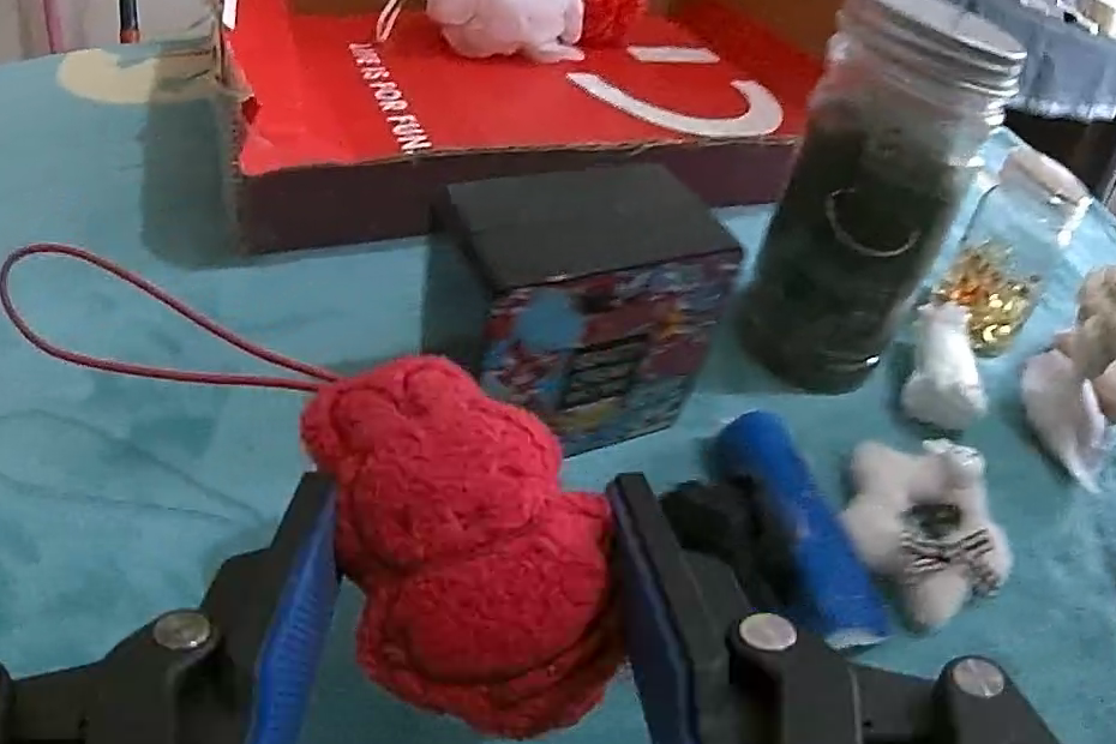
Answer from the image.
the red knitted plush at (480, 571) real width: 4 centimetres
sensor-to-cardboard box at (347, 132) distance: 32 centimetres
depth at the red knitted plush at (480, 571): 10 centimetres
